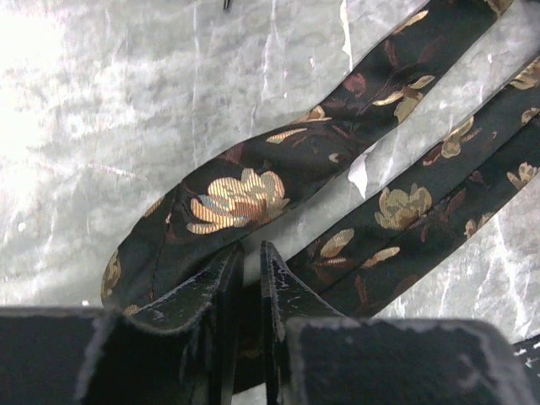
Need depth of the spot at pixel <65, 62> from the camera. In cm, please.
12.7 centimetres
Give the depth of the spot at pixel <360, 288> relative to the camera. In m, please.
0.171 metres
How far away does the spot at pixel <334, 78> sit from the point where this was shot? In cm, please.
16.2 centimetres
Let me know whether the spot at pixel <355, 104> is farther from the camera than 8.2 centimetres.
Yes
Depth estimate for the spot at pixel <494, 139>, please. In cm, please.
18.9 centimetres
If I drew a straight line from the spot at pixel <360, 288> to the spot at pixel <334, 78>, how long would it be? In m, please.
0.097 metres
